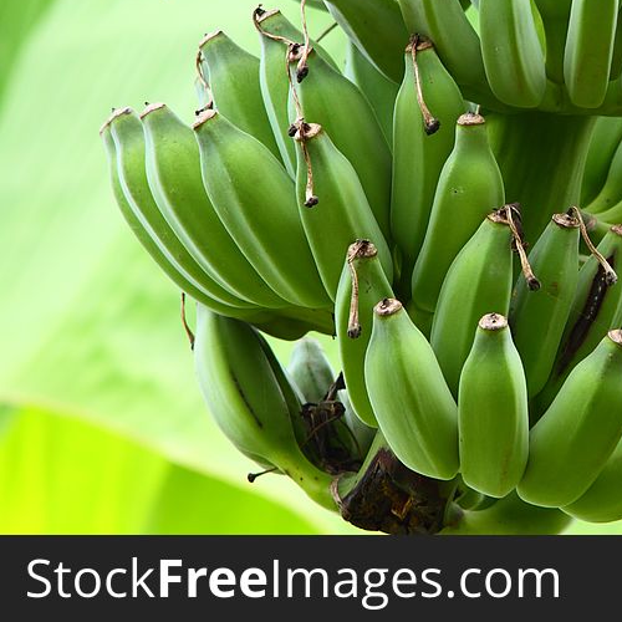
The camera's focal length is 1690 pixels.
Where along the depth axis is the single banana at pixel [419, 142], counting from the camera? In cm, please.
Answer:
74
